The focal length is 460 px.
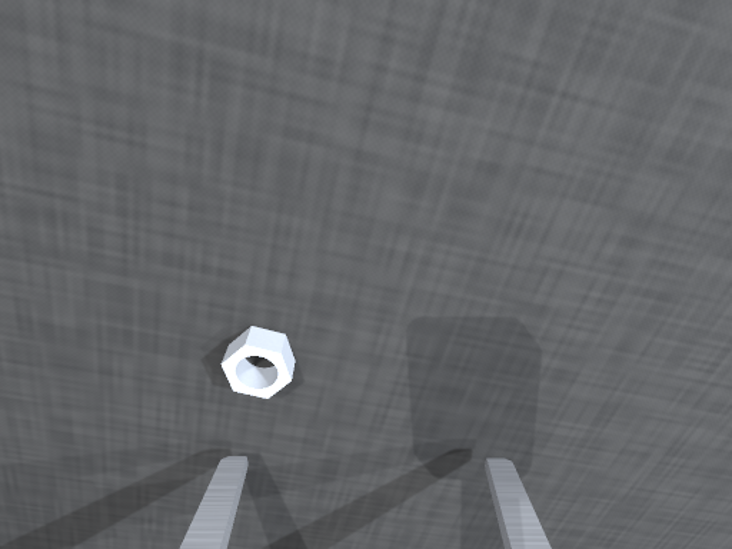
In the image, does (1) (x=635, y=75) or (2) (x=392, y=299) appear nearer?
(1) (x=635, y=75)

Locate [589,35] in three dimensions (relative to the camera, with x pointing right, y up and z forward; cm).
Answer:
(4.4, 4.7, 9.1)

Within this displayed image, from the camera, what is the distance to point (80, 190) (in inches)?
4.14

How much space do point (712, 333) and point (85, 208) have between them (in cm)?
16.4

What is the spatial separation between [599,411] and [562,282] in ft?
0.161

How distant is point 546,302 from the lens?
12.1 centimetres

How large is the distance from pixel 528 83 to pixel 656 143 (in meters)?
0.033

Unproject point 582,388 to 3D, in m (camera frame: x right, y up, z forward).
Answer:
(0.063, -0.033, 0.135)

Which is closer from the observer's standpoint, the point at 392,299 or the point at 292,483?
the point at 392,299

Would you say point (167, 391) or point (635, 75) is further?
point (167, 391)

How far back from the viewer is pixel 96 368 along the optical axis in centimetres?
12.9

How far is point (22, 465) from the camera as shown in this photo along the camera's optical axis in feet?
0.484

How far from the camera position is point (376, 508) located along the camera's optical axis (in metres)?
0.160

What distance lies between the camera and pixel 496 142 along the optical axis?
0.101 metres

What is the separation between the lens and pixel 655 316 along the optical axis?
124 millimetres

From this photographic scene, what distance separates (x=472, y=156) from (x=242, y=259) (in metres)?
0.060

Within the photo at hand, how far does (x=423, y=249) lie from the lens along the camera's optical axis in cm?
11.3
